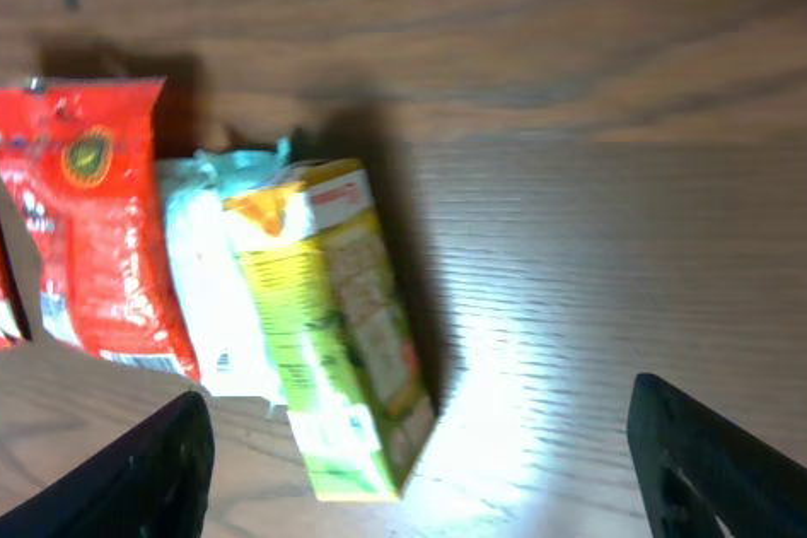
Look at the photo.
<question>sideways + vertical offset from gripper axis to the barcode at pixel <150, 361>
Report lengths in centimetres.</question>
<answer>It's 13.4 centimeters to the left and 11.1 centimeters down in the gripper's frame.</answer>
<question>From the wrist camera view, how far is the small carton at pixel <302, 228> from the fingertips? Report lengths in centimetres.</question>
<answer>Around 11.8 centimeters, I'd say.</answer>
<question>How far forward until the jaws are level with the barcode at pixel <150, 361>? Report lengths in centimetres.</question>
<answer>16.0 centimeters more.</answer>
